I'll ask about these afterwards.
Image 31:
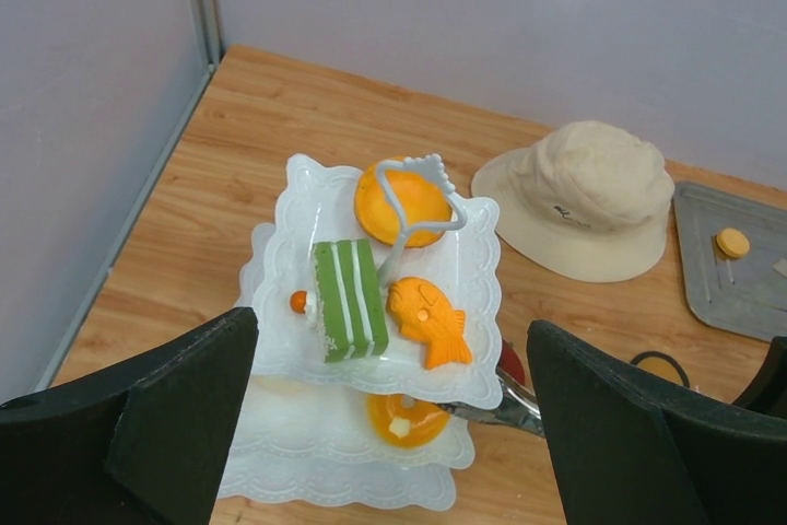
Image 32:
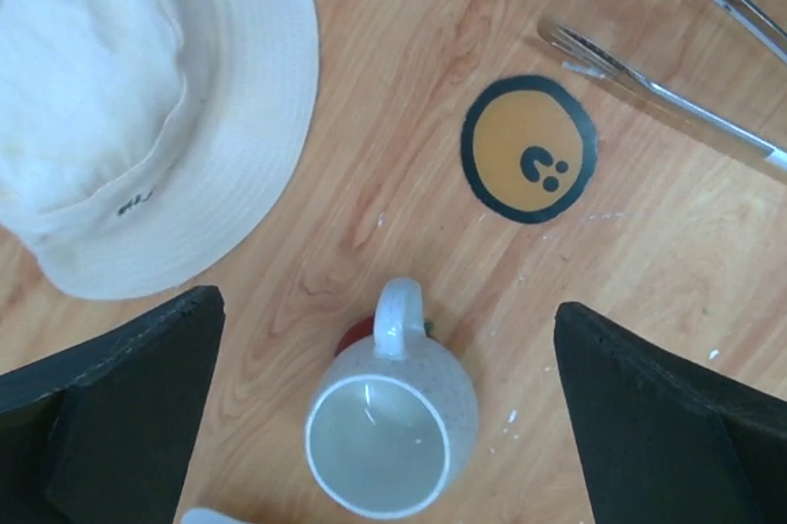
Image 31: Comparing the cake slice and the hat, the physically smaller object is the cake slice.
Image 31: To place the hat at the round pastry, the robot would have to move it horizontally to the left in the image.
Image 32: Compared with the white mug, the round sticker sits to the right in the photo.
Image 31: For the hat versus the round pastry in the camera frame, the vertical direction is up.
